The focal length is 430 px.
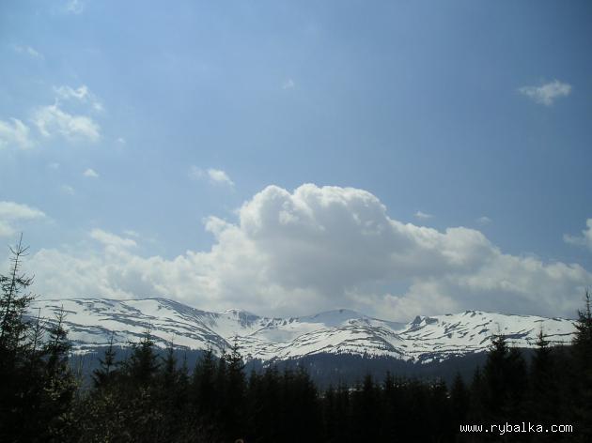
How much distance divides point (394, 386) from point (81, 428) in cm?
5087

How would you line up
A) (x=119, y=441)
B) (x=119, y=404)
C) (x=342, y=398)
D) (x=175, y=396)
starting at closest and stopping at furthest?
(x=119, y=441)
(x=119, y=404)
(x=175, y=396)
(x=342, y=398)

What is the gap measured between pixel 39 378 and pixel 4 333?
270 centimetres

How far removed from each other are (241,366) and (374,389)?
22.9 meters

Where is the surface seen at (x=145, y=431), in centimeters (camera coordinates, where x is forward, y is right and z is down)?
(2242, -790, 1100)

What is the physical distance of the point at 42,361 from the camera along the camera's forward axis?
2053 cm

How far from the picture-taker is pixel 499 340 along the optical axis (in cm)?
3956

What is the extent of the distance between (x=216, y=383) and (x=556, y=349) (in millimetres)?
36129

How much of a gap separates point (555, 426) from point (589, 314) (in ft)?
29.6

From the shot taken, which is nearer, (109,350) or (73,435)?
(73,435)

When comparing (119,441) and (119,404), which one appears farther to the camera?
(119,404)

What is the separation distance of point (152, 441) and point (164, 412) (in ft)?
33.0

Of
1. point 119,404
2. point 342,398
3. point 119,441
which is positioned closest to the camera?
point 119,441

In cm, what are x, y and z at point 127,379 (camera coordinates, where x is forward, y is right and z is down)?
(3597, -1417, 1330)

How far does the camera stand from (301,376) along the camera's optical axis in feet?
196

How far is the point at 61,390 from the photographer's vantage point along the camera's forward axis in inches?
880

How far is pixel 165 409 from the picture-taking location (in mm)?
32219

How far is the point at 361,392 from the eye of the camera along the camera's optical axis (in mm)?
59281

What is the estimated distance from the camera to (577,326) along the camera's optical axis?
33.4 metres

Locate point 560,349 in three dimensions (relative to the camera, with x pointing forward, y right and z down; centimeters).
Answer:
(3769, 2328, 1129)

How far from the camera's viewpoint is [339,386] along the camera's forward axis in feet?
249

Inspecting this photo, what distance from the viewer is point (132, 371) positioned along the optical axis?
132 ft

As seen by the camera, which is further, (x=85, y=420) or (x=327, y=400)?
(x=327, y=400)
